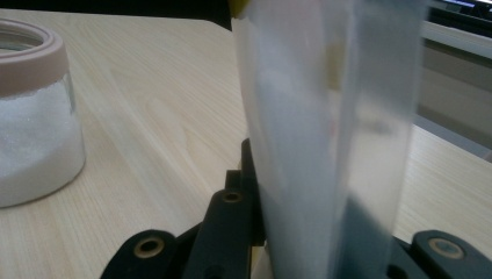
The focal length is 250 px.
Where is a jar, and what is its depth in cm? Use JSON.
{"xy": [28, 133], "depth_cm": 14.2}
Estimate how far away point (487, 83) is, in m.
0.98
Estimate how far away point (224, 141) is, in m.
0.26
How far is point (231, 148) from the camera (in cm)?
25.7
